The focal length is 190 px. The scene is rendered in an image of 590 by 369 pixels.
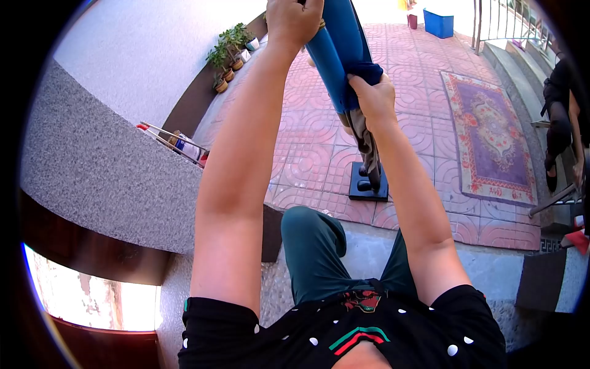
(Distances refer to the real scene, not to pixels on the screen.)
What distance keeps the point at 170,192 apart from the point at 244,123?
401 millimetres

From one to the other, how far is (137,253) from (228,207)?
153.8 centimetres

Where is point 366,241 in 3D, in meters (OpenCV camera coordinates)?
(0.275, 0.240, 0.852)

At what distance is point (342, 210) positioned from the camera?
94.7 centimetres

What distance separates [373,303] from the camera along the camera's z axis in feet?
0.860

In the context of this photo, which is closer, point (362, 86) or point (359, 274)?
point (362, 86)

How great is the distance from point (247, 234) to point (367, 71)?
29.8cm

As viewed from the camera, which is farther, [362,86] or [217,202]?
[362,86]

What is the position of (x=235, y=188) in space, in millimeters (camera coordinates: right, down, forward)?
(-77, -3, 189)

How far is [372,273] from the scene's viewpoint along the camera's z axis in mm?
788

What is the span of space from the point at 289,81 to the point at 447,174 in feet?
4.824

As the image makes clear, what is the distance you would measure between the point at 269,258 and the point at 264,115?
930 millimetres

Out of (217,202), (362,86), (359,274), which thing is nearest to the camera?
(217,202)

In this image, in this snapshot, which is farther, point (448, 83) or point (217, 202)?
point (448, 83)

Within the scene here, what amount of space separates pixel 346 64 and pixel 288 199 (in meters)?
0.870

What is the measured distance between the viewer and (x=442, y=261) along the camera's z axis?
21.3cm

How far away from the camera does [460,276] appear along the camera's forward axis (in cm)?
17.7

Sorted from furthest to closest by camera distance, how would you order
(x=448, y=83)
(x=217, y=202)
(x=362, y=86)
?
(x=448, y=83), (x=362, y=86), (x=217, y=202)

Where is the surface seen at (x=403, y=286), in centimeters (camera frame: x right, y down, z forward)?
(22.1, 22.2, 36.3)

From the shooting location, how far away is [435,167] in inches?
32.94

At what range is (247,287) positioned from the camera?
17.0 cm

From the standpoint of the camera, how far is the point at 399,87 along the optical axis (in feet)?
3.577

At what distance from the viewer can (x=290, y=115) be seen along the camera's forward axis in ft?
4.422
